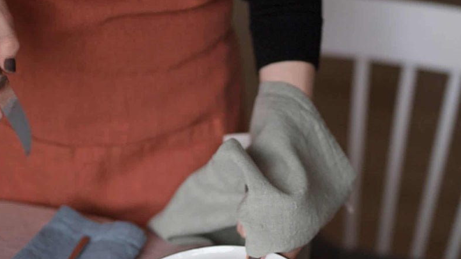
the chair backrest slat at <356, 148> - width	24 millimeters
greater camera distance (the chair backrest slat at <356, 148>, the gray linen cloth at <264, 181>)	the chair backrest slat
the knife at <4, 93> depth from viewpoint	1114 millimeters
